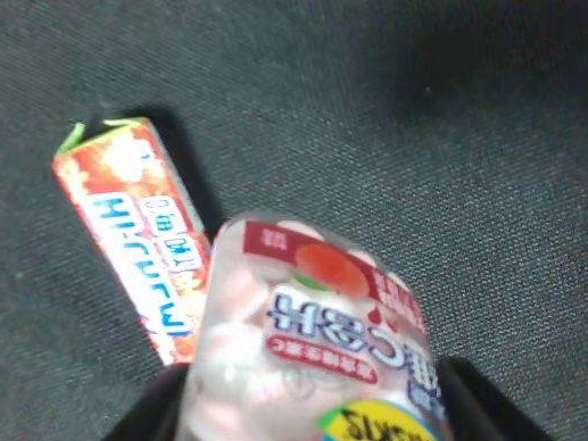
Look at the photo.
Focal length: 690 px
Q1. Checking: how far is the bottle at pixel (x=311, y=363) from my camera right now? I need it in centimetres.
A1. 9.2 cm

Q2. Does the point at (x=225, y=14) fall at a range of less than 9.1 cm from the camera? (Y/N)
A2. N

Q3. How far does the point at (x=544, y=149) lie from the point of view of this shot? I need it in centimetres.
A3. 22.7 cm

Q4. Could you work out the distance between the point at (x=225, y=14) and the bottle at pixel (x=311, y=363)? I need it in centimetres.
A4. 14.9 cm

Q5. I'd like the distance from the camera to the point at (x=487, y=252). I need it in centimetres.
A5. 23.5 cm

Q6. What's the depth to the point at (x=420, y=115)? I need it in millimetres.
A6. 224 mm

